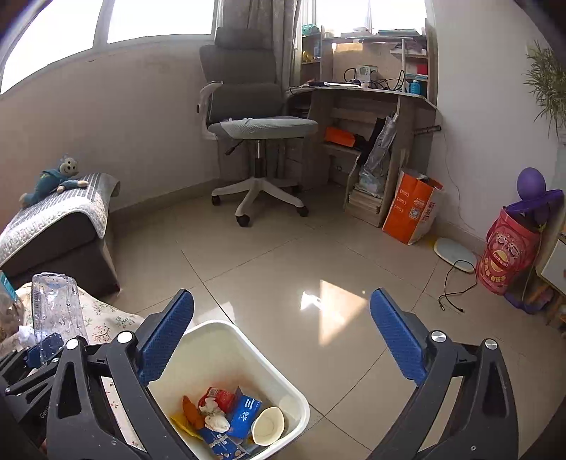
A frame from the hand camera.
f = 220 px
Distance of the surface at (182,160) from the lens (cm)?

About 119.2 cm

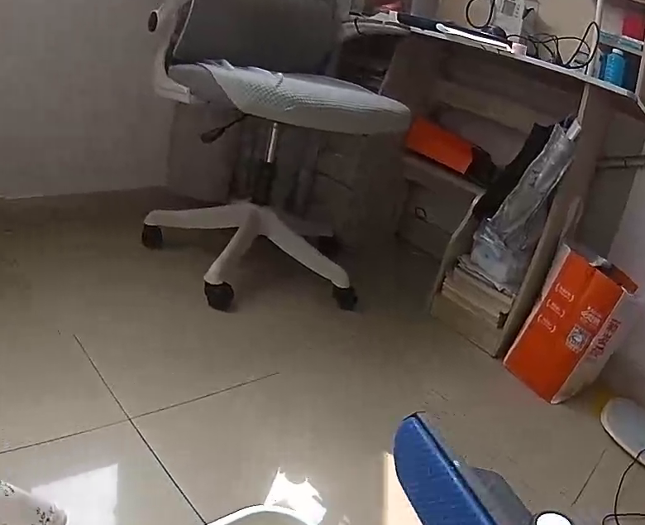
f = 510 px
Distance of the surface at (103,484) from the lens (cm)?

About 60.6 cm

